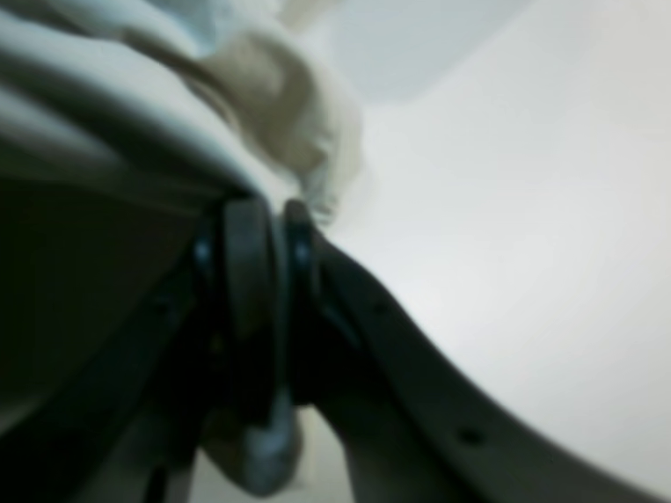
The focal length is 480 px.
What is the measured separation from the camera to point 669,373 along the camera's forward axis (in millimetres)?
344

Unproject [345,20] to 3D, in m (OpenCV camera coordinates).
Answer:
(0.004, -0.136, 0.294)

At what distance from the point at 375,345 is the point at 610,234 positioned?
324mm

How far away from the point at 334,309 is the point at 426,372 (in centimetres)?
2.2

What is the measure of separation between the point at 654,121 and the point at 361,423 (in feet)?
1.32

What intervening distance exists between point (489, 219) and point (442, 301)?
6.2cm

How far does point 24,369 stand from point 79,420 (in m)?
0.16

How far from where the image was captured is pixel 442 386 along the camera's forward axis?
0.226ft

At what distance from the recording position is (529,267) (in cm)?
31.4

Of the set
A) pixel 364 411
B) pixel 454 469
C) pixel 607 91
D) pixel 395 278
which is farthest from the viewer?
pixel 607 91

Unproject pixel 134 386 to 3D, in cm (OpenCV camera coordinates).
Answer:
(-2.8, 1.9, 6.3)

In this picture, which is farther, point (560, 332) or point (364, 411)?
point (560, 332)

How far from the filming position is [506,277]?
0.31 meters

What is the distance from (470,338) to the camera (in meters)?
0.29

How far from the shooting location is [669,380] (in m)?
0.34

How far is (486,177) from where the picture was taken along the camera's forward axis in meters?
0.31

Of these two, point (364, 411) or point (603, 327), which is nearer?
point (364, 411)

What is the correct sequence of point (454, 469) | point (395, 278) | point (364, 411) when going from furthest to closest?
point (395, 278)
point (364, 411)
point (454, 469)

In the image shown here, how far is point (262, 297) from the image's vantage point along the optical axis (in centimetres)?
9.1

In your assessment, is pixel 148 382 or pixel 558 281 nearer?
pixel 148 382

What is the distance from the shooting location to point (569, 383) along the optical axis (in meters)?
0.31

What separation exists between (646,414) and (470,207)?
177 millimetres

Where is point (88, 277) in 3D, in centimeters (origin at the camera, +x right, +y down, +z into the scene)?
(-10.4, 1.1, 19.1)
